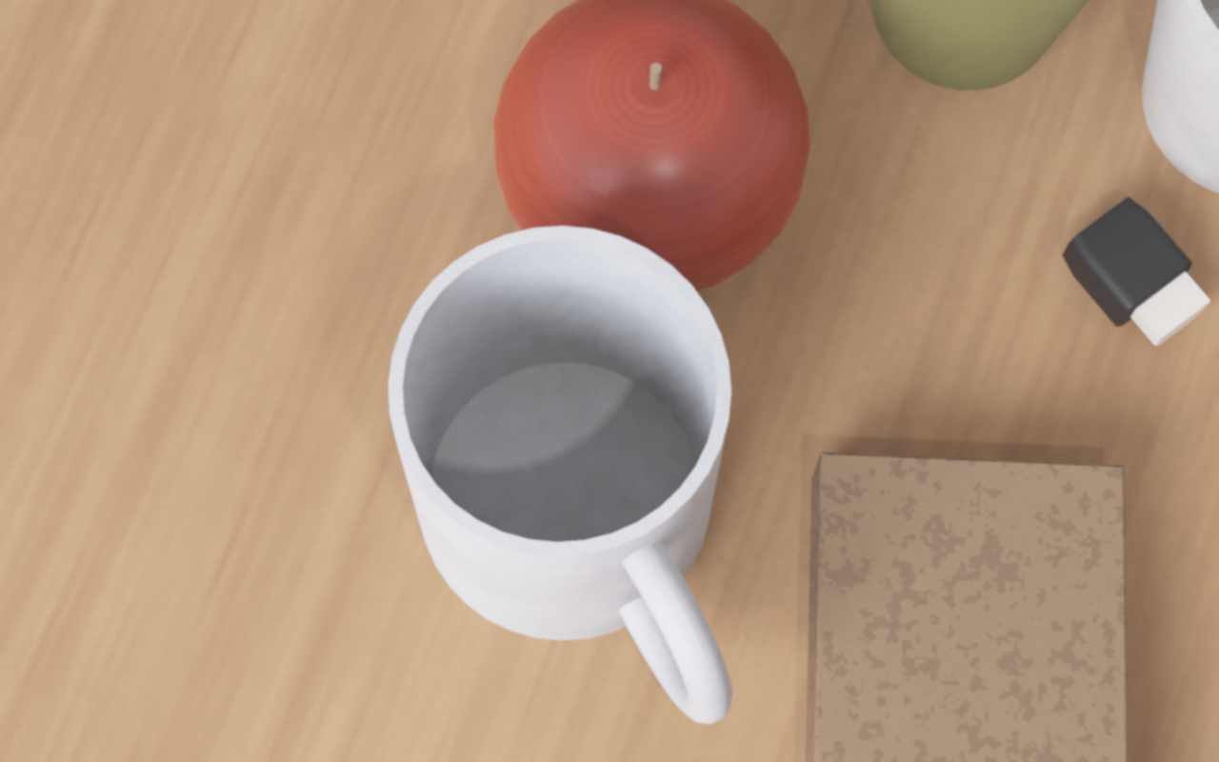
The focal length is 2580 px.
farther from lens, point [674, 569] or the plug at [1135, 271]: The plug at [1135, 271].
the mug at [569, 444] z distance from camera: 25.4 inches.
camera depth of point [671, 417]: 25.5 inches.
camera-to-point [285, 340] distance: 25.9 inches.
